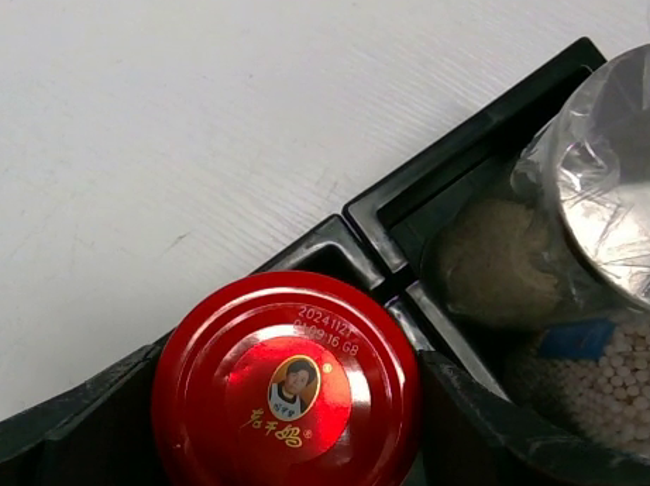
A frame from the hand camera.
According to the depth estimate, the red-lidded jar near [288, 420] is 12.6 cm from the camera.
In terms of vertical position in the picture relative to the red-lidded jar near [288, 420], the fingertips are further up.
